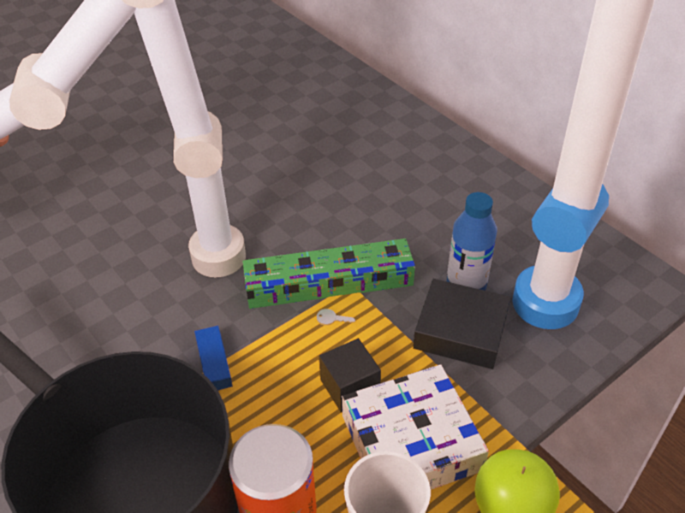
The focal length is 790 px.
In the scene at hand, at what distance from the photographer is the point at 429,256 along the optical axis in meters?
1.013

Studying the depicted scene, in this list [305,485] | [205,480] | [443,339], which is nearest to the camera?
[305,485]

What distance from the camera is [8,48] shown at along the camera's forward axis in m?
1.365

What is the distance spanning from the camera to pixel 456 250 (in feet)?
3.010

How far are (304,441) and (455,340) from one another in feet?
0.800

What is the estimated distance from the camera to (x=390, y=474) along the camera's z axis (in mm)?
714

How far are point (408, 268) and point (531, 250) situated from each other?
179 mm

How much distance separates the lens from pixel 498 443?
2.708ft

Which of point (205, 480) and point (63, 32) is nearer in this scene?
point (63, 32)

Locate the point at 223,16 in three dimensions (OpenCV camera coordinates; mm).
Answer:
(-217, -437, 1430)

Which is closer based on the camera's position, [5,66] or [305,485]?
[305,485]

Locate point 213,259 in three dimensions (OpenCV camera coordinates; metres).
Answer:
(-0.159, 0.004, 0.968)

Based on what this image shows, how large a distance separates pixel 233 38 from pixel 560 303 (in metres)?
0.778

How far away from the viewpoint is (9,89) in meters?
0.783

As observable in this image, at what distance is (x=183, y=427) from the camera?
838mm

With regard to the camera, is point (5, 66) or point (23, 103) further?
point (5, 66)

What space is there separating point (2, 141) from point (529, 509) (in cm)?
63.8

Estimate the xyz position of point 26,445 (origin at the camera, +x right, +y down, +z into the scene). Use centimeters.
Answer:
(-29.6, 17.8, 73.6)

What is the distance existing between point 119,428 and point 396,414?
29.6 centimetres

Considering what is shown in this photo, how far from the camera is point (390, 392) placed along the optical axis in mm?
821

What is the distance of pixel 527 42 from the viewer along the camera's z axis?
3.593 feet

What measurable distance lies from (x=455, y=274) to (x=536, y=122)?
34.0 centimetres

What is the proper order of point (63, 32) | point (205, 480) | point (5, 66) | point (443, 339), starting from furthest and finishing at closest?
point (5, 66)
point (443, 339)
point (205, 480)
point (63, 32)
